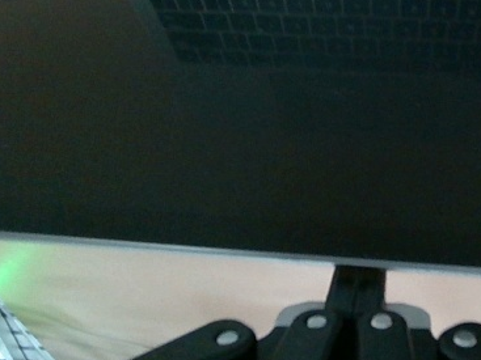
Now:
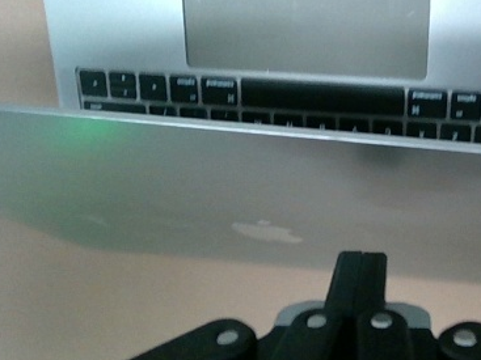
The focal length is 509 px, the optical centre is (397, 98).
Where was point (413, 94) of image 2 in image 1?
out of view
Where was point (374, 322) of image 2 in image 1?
on the gripper
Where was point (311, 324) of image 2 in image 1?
on the gripper
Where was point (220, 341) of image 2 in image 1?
on the gripper
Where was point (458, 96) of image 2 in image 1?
out of view
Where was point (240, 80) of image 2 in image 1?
out of view
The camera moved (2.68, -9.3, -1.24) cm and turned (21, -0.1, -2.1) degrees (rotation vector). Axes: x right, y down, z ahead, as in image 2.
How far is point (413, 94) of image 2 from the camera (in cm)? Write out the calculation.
Same point in image 1: out of view, so can't triangulate
Depth ≈ 27.8 cm
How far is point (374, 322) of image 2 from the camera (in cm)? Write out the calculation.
Same point in image 1: it moves with the camera, so can't triangulate
Depth ≈ 11.5 cm
